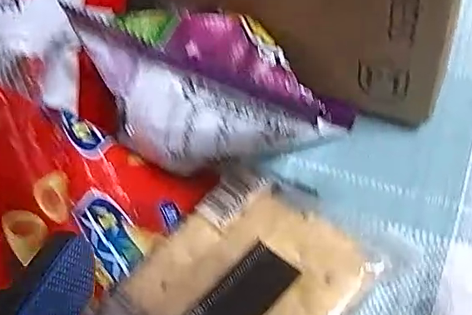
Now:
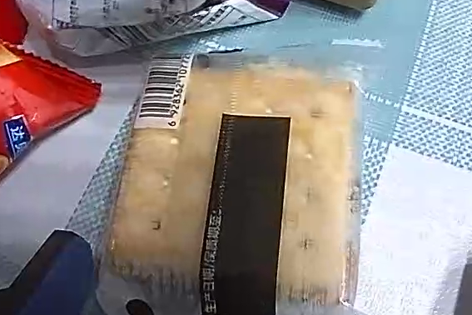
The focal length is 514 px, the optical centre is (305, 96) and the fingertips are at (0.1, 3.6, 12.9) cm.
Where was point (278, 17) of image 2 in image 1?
[347, 133]
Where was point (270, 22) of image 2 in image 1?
[340, 138]
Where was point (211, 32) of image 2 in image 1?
[292, 150]
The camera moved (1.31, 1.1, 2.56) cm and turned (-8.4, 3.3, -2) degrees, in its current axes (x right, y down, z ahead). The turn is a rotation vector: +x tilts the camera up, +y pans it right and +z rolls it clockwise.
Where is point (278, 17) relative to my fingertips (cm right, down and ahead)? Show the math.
Match in image 1: (347, 133)
Lens distortion: small
With the camera's turn undone = (347, 133) rotated by (8.4, -3.3, 2) degrees = (317, 58)
Parallax in y = 58 − 17 = 41 px
Pixels from centre = 58 − 96 = -38 px
Depth = (focal length × move down − pixels from centre × move ahead) ÷ parallax = (514 × 1.1 − (-38) × 2.56) ÷ 41 = (565.4 − (-97.28)) ÷ 41 = 662.68 ÷ 41 = 16.2 cm
Right of the camera = (x − centre x) × depth ÷ focal length = (278 − 305) × 16.2 ÷ 514 = -0.9 cm
Down from the camera = (y − centre y) × depth ÷ focal length = (17 − 96) × 16.2 ÷ 514 = -2.5 cm
From the fingertips = (right, down, depth) − fingertips = (-0.9, -2.5, 16.2) − (0.1, 3.6, 12.9) = (-1.0, -6.1, 3.3) cm
Would the fingertips close on that exact spot? no
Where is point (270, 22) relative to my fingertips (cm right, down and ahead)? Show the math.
Match in image 1: (340, 138)
Lens distortion: small
With the camera's turn undone = (340, 138) rotated by (8.4, -3.3, 2) degrees = (310, 63)
Parallax in y = 63 − 22 = 41 px
Pixels from centre = 63 − 96 = -33 px
Depth = (focal length × move down − pixels from centre × move ahead) ÷ parallax = (514 × 1.1 − (-33) × 2.56) ÷ 41 = (565.4 − (-84.48)) ÷ 41 = 649.88 ÷ 41 = 15.9 cm
Right of the camera = (x − centre x) × depth ÷ focal length = (270 − 305) × 15.9 ÷ 514 = -1.1 cm
Down from the camera = (y − centre y) × depth ÷ focal length = (22 − 96) × 15.9 ÷ 514 = -2.3 cm
From the fingertips = (right, down, depth) − fingertips = (-1.1, -2.3, 15.9) − (0.1, 3.6, 12.9) = (-1.2, -5.9, 3.0) cm
Would the fingertips close on that exact spot? no
